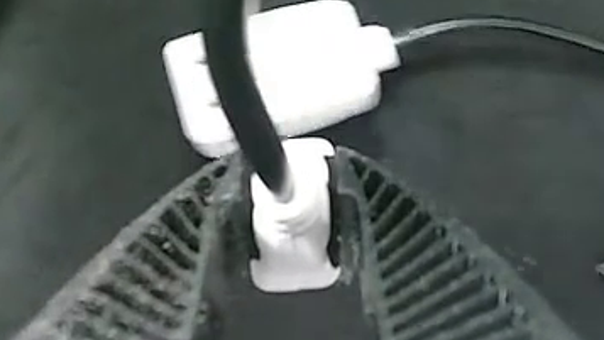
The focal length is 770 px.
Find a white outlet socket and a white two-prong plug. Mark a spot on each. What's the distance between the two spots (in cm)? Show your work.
White outlet socket: at (280, 73), depth ≈ 19.3 cm
White two-prong plug: at (290, 230), depth ≈ 12.3 cm
Difference in the image plane ≈ 2.6 cm
Depth difference = 19.3 - 12.3 = 7.0 cm
Total distance = sqrt(difference in the image plane^2 + depth difference^2) = sqrt(2.6^2 + 7.0^2) = 7.5 cm
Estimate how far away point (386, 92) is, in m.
0.21
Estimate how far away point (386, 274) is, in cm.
10.2
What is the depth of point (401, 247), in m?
0.11
